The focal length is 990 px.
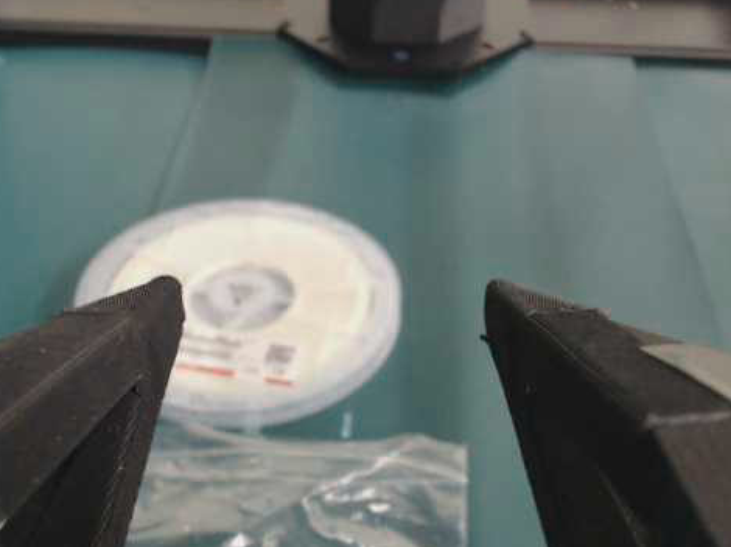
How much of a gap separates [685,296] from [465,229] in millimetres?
121

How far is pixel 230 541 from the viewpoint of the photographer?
15.43 inches

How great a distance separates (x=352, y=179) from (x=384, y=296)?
0.108m

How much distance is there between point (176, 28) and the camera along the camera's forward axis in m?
0.710

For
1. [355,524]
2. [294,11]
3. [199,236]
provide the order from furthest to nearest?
[294,11] > [199,236] > [355,524]

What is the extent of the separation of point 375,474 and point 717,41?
474 mm

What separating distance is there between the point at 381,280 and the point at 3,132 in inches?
10.66

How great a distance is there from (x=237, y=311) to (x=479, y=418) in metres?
0.130

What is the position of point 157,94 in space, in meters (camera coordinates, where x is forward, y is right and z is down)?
(0.653, -0.137, -0.119)

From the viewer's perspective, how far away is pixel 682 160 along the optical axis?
609mm

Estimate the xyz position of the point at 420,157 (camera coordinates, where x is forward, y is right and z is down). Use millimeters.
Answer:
(601, 34, -70)

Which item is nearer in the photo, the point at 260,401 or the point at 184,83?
the point at 260,401

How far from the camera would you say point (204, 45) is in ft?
2.308

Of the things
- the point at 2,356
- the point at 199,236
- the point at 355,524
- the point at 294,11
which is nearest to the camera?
the point at 2,356

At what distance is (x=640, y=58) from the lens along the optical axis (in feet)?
2.320

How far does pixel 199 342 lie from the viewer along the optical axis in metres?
0.470

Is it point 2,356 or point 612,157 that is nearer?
point 2,356

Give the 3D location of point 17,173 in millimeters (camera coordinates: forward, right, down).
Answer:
(580, -204, -59)

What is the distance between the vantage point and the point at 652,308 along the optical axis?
0.505 meters

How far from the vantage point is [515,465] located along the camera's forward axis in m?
0.427

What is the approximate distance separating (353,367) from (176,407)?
0.083m

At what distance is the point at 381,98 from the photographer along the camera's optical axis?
65.2 cm

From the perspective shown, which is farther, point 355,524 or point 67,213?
point 67,213
